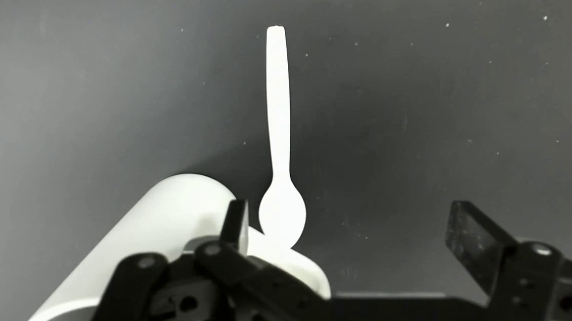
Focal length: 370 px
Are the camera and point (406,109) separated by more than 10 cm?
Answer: yes
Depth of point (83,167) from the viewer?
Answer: 23.6 cm
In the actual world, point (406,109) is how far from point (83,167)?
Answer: 20.8 cm
